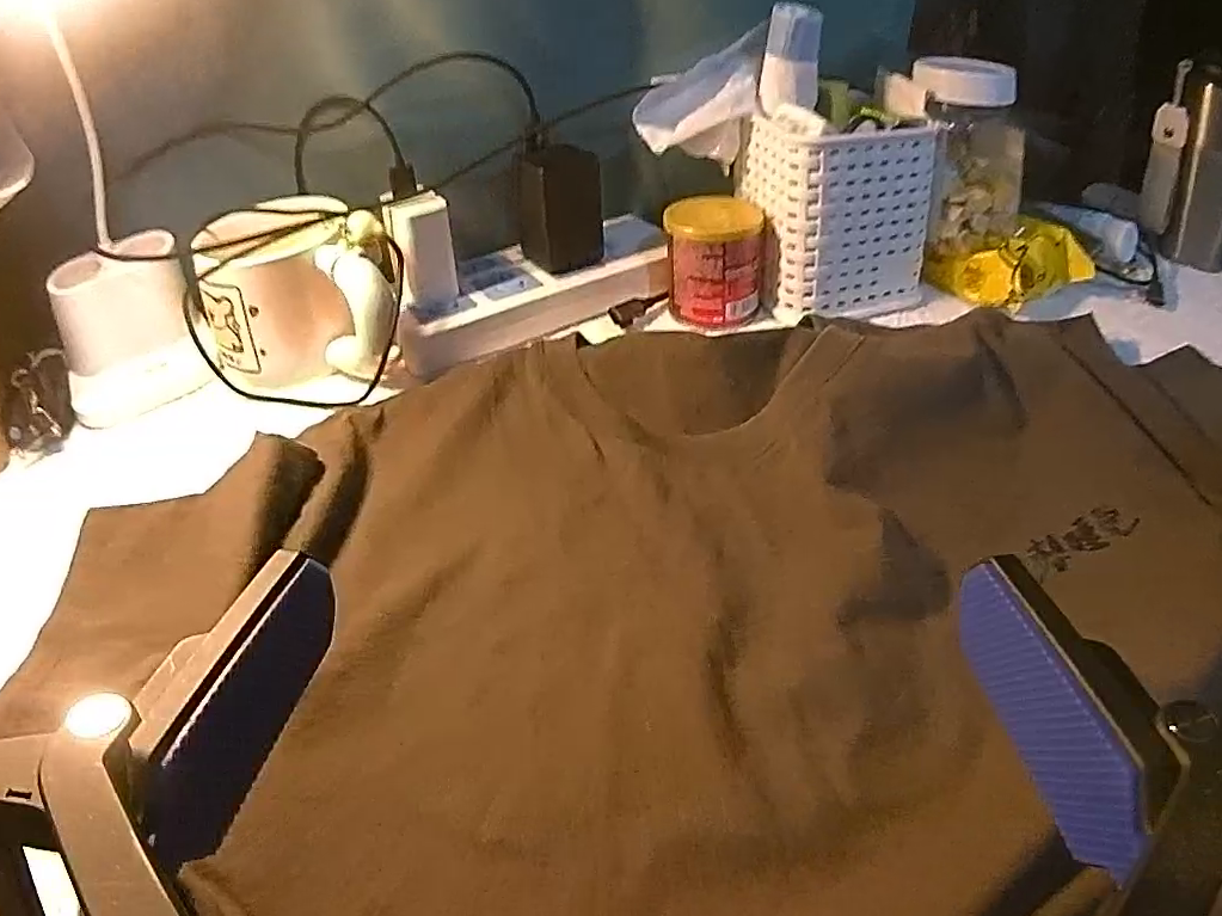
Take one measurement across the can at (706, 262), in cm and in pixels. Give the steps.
Actual size ≈ 5.3 cm
Edges: (670, 266), (765, 258)
Size in the image = √((765 - 670)² + (266 - 258)²) = 95 px
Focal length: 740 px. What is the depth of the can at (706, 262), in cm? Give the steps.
Distance from the camera = focal length × actual size / size in the image = 740 × 5.3 / 95 = 41.3 cm
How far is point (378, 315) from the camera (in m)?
0.348
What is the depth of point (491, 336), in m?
0.397
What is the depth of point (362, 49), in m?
0.359
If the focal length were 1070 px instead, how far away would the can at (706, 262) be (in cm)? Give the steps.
Distance from the camera = focal length × actual size / size in the image = 1070 × 5.3 / 95 = 59.7 cm
